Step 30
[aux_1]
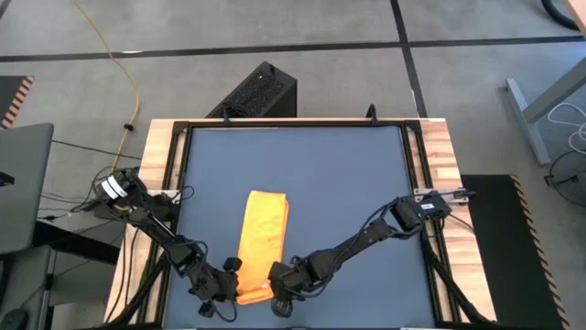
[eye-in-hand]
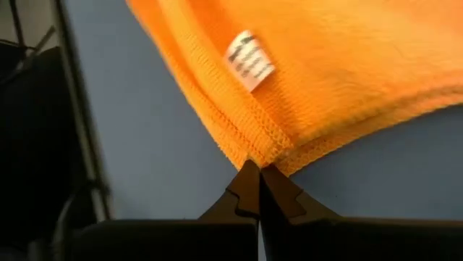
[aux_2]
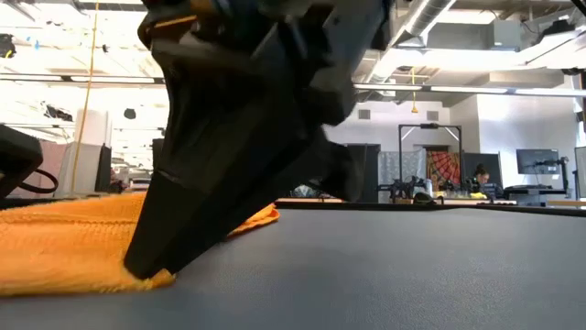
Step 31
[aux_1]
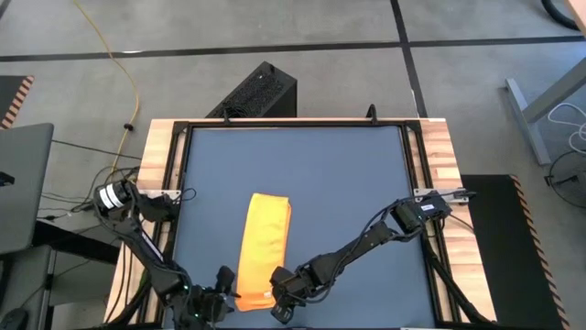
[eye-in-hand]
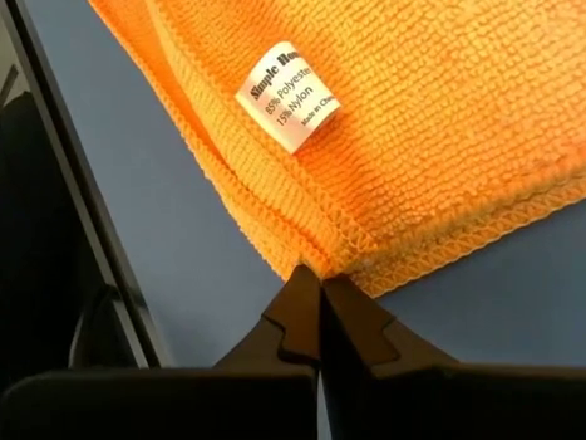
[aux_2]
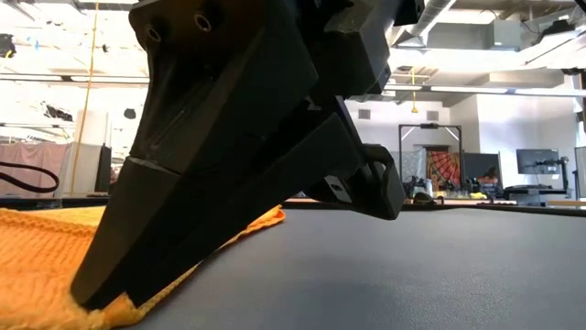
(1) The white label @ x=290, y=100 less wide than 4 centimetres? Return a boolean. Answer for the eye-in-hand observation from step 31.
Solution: true
